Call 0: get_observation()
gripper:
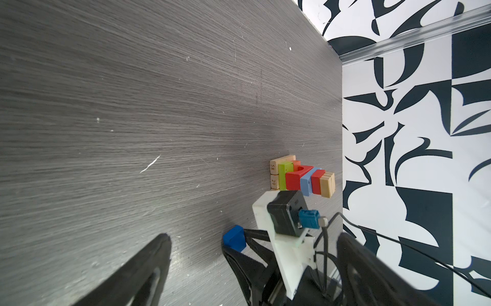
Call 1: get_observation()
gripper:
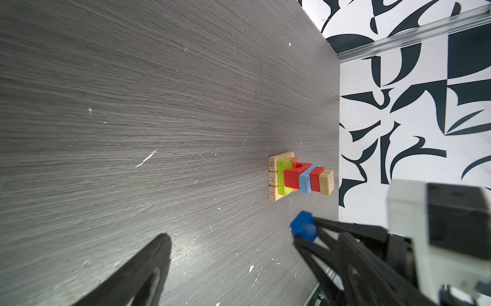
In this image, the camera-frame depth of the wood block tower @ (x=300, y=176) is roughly 0.280 metres.
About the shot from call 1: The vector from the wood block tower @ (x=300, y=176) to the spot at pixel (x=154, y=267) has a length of 0.235 metres.
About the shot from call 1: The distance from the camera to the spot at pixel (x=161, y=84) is 0.178 metres.
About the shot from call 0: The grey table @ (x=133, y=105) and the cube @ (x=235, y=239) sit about 0.200 metres from each other.
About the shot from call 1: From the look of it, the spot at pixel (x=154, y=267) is 0.081 metres from the camera.
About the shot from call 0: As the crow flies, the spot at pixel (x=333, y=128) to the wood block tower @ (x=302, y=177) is 0.384 metres.
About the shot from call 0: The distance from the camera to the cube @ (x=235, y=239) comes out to 0.243 metres.
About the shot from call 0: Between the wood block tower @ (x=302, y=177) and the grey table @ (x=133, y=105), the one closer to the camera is the grey table.
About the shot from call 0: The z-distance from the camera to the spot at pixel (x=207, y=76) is 0.227 metres.
